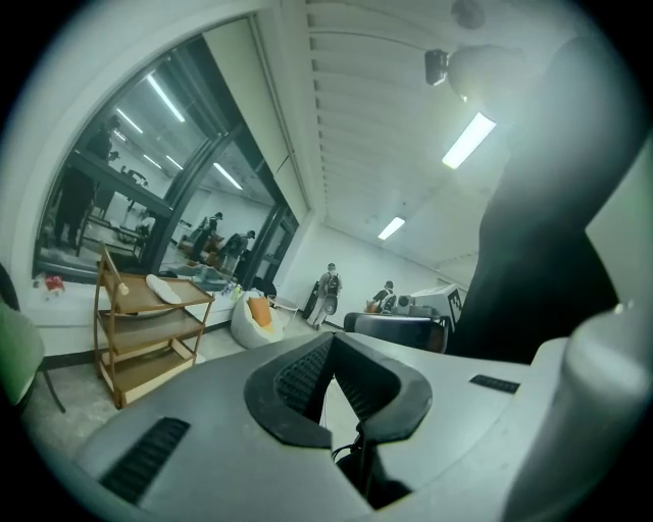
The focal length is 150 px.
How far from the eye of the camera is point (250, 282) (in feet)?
8.25

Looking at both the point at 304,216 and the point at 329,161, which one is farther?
the point at 304,216

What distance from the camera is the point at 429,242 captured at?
3.24m

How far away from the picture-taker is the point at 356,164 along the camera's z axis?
214.3 cm

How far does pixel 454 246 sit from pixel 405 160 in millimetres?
2379

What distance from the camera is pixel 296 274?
4.09 meters

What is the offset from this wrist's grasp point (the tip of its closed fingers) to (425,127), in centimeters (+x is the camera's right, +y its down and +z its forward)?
(100.6, -142.1, 104.0)

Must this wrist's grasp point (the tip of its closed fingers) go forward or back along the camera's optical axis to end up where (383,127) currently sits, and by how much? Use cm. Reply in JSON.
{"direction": "forward", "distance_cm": 128.1}

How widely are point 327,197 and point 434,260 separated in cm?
351.5

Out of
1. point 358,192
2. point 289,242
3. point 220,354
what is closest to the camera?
point 220,354

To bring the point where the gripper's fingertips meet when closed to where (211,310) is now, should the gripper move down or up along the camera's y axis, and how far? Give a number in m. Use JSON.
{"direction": "down", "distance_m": 0.504}

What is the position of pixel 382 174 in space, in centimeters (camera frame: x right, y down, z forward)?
(82.0, -129.1, 212.5)

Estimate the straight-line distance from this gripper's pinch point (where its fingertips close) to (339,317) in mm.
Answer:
4162

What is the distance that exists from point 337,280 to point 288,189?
241.0 centimetres

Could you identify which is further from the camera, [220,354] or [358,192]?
[358,192]

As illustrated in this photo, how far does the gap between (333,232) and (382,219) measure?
5.240 feet

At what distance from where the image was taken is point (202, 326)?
0.83 m

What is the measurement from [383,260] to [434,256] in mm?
1451

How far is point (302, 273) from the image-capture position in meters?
4.19

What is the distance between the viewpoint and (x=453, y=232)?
2.50m

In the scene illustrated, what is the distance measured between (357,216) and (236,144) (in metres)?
2.94

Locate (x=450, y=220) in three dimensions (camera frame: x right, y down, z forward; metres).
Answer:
(2.149, -0.673, 2.264)

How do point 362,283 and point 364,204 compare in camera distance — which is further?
point 362,283

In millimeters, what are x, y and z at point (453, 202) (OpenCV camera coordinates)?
(1887, -854, 1876)

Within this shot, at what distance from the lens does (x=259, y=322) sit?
5.462ft

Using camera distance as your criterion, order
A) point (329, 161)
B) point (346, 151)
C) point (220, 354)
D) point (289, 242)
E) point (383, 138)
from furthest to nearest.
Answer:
point (289, 242) → point (329, 161) → point (346, 151) → point (383, 138) → point (220, 354)

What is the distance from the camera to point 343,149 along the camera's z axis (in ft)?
6.39
